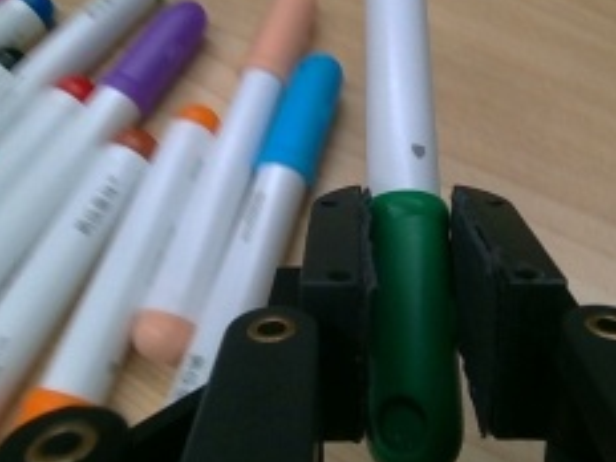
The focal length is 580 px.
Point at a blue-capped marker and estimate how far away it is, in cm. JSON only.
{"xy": [288, 152], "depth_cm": 16.2}
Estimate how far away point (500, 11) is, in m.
0.216
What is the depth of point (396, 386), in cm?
8.2
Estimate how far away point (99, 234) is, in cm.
15.2
